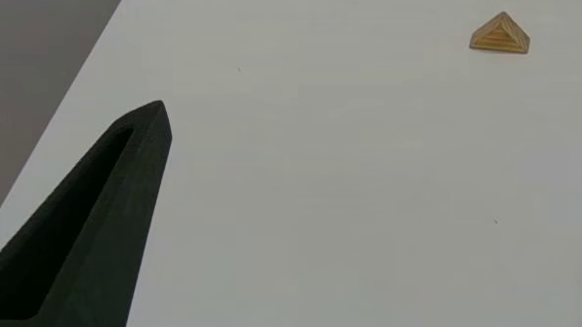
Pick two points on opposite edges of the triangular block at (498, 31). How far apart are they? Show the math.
Real span ≈ 4.2 cm
Opposite edges: (475, 30), (526, 34)
Span in the image = sqrt((526 - 475)^2 + (34 - 30)^2) = 51 px
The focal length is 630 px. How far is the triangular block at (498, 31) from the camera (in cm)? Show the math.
Depth = focal length * real span / span in the image = 630 * 4.2 / 51 = 51.9 cm
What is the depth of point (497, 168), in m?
0.417
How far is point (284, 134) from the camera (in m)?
0.457
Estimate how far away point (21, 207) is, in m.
0.411
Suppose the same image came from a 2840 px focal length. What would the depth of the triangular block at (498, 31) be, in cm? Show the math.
Depth = focal length * real span / span in the image = 2840 * 4.2 / 51 = 233.9 cm
